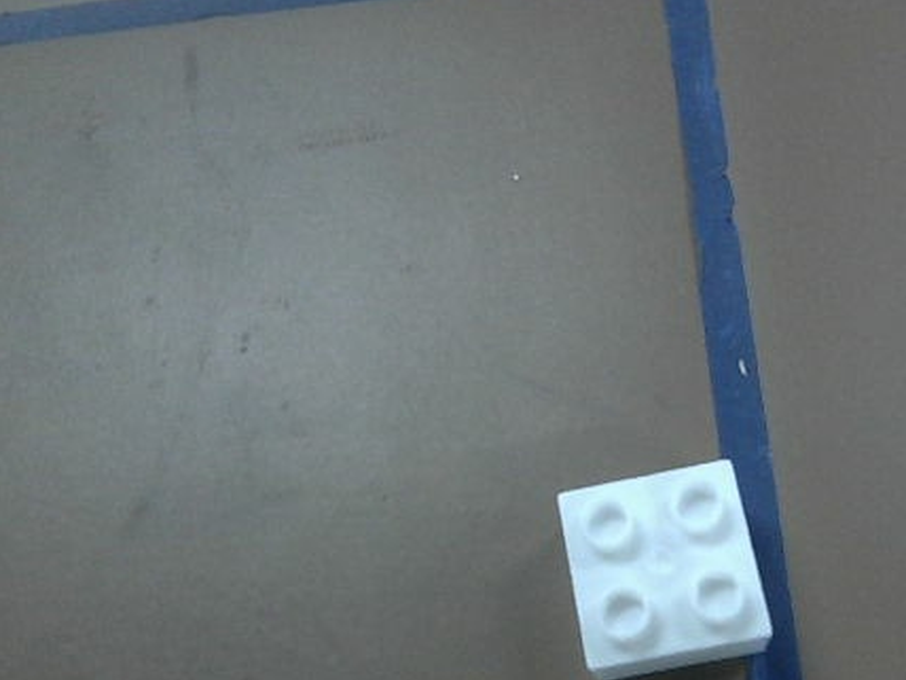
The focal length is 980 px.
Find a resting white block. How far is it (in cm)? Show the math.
Position in the image: (657, 545)
Edge pixels: (645, 477), (682, 664)
Span in pixels = √((682 − 645)² + (664 − 477)²) = 191 px
Actual span ≈ 3.3 cm
Distance from the camera = focal length × actual span / span in pixels = 980 × 3.3 / 191 = 16.9 cm
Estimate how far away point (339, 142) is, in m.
0.23
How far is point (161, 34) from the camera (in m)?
0.24
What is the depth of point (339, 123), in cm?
22.9
